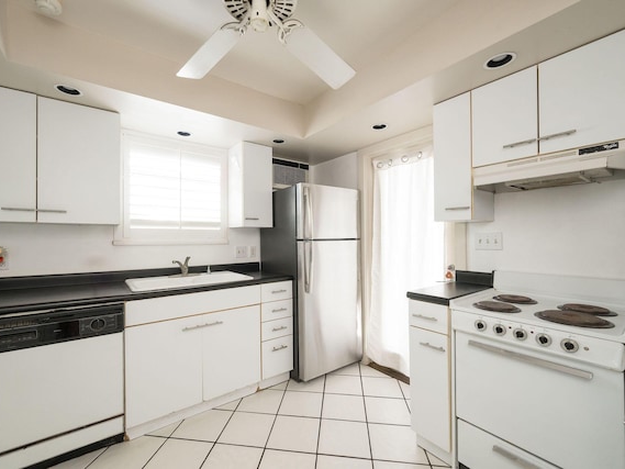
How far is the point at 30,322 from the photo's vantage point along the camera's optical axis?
4.54 ft

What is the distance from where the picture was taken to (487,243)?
1.99 metres

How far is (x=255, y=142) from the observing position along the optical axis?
2.65 m

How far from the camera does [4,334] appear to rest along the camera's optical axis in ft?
4.34

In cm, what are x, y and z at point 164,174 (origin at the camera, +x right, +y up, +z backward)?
(-135, 55, -246)

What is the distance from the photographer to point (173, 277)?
2.38m

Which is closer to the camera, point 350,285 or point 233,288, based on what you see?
point 233,288

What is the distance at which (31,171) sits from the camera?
163 centimetres

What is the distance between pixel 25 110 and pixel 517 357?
3.00 meters

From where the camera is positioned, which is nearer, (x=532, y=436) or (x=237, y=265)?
(x=532, y=436)

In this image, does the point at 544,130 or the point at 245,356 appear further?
the point at 245,356

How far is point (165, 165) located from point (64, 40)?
1085mm

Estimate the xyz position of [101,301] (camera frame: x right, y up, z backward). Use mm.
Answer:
(-1255, -399, -1589)

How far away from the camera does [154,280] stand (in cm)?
225

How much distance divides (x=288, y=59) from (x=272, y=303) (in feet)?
6.16

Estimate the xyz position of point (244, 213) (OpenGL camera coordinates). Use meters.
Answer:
(-0.65, 0.19, -2.58)

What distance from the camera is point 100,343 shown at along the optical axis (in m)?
1.58

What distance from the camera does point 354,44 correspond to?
1813 millimetres

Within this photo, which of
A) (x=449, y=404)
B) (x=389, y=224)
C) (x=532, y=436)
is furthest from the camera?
(x=389, y=224)

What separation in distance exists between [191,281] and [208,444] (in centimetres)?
120

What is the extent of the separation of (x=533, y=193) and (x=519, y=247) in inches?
13.6

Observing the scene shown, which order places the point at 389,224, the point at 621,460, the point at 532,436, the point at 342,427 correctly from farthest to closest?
the point at 389,224
the point at 342,427
the point at 532,436
the point at 621,460

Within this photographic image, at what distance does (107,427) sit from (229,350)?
0.81 meters
